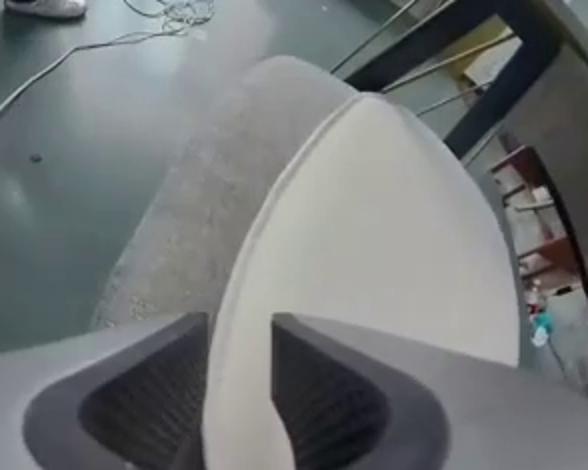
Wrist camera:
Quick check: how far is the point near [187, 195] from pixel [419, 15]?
3.307 m
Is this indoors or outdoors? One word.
Indoors
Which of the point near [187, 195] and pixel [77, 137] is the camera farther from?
Pixel [77, 137]
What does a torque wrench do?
It tightens a fastener to a set amount of torque.
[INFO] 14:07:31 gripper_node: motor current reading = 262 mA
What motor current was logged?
262 mA
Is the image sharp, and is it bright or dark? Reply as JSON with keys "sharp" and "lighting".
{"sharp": false, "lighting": "bright"}
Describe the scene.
A wide-angle view looks past dark gripper fingers at a smooth off-white, rounded object with a seam along its edge, next to a grey textured surface. Behind it is a greenish-grey floor with a thin cord and part of a shoe at the top left. Dark framing and some cluttered shelves are visible on the right.
